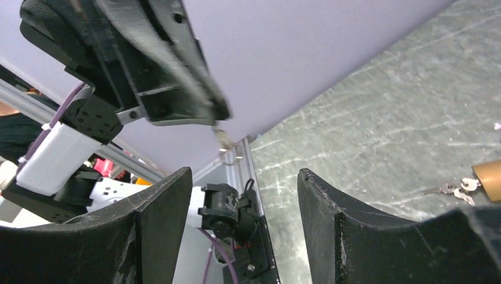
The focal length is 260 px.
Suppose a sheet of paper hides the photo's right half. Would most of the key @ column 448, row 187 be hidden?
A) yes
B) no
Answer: A
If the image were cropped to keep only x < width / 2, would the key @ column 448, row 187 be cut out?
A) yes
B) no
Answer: A
